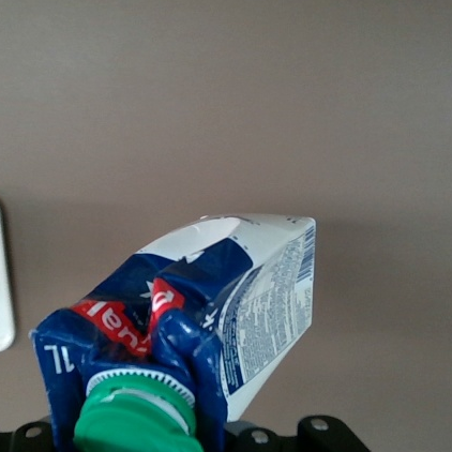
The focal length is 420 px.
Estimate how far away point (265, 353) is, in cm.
15.3
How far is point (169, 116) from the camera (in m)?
0.456
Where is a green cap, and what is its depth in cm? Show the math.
Location: (136, 424)
Edge pixels: (75, 434), (194, 434)
Size in pixels = 194 - 75 = 119 px
True size: about 2.9 cm
Distance = focal length * true size / size in pixels = 420 * 2.9 / 119 = 10.2 cm
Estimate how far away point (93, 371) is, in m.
0.100
